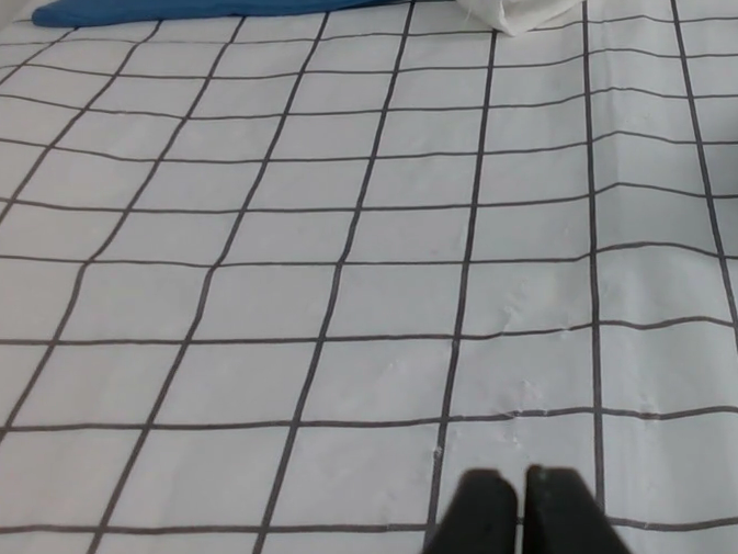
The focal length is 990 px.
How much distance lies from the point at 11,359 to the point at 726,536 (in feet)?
0.81

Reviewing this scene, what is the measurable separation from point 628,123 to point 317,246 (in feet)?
0.47

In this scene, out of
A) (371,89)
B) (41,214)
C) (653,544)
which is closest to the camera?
(653,544)

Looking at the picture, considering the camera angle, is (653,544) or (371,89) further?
(371,89)

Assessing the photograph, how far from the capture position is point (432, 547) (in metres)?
0.09

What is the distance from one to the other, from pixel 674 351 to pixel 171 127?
272mm

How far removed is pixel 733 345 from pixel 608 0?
277 millimetres

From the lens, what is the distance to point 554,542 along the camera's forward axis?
0.09 m

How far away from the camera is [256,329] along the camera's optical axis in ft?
1.16

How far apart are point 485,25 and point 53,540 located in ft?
1.13

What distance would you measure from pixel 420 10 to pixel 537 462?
1.097 feet

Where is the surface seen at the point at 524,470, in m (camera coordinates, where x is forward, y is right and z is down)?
(0.282, 0.045, 0.056)

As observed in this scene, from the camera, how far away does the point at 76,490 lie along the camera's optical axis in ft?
1.01

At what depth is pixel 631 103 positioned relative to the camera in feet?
1.41

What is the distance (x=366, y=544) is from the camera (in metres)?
0.27

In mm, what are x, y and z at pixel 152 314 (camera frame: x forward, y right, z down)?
(370, -77, 14)

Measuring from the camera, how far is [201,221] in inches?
16.34

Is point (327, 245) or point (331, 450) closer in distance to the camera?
point (331, 450)

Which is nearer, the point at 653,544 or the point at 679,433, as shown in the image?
the point at 653,544

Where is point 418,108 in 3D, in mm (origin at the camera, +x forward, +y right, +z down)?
(466, 23, -79)

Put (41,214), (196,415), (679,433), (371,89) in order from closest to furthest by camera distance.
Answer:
(679,433) → (196,415) → (41,214) → (371,89)

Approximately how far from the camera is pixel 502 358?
32.2 cm

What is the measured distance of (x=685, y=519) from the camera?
0.854 feet
